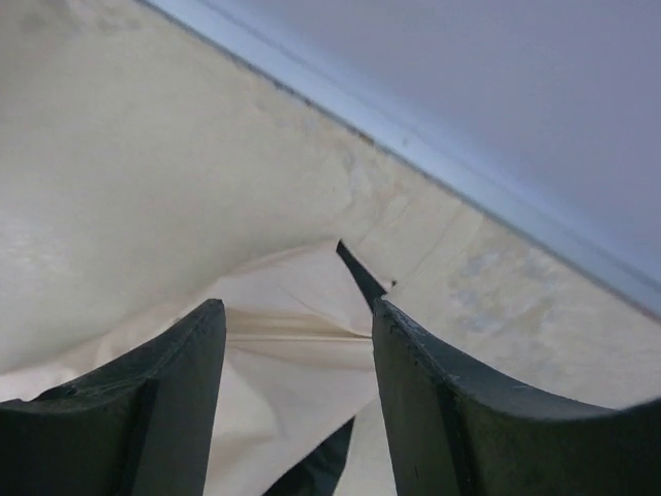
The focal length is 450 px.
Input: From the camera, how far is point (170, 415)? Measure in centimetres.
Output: ~8.7 centimetres
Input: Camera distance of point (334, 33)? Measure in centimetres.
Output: ~29.2 centimetres
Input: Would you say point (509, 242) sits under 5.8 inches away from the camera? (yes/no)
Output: no
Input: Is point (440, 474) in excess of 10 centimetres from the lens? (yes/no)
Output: no
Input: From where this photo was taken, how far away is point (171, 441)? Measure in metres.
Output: ~0.087 metres
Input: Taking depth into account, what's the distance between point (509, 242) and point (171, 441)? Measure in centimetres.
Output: ~31.7 centimetres
